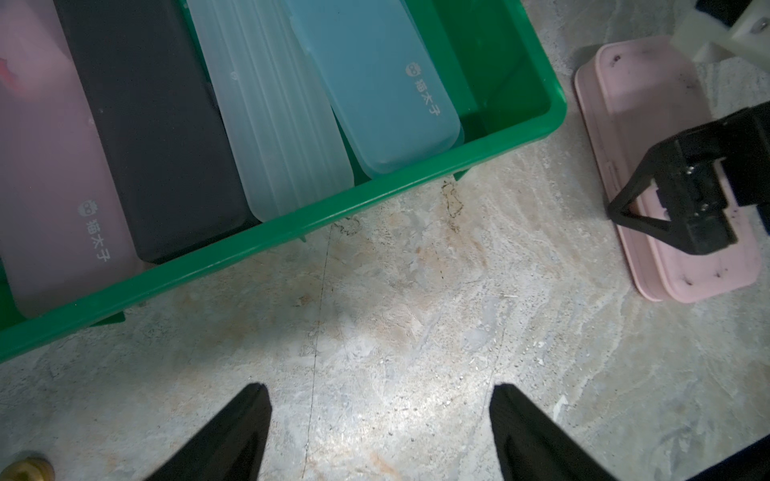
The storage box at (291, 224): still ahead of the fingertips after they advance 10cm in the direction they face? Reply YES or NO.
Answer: NO.
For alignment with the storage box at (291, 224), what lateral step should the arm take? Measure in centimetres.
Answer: Left: 4.8cm.
